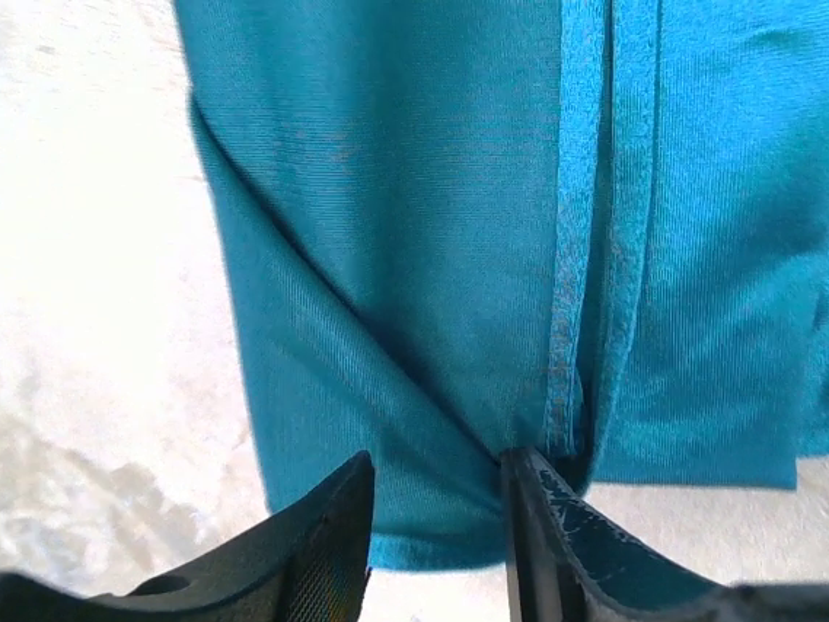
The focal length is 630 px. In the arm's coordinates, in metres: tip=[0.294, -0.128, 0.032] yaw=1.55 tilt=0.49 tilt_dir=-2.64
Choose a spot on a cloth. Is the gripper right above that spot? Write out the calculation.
Cloth: pixel (571, 203)
Where the gripper would land: (454, 447)
Gap right in the image: about 0.024 m
Gap up in the image: about 0.059 m
Image right, in the arm's axes = (cos(yaw), sin(yaw)) = (cos(1.55), sin(1.55)) = (0.021, 1.000)
Image up, in the arm's axes = (-sin(yaw), cos(yaw)) = (-1.000, 0.021)
Move = gap right * image right + gap up * image up = 0.024 * (0.021, 1.000) + 0.059 * (-1.000, 0.021) = (-0.058, 0.025) m
New position = tip + move = (0.294, -0.128) + (-0.058, 0.025) = (0.236, -0.103) m
Distance to move = sqrt((-0.058)^2 + 0.025^2) = 0.063 m
Lined up (within 0.02 m)? 0.063 >= 0.02, so no
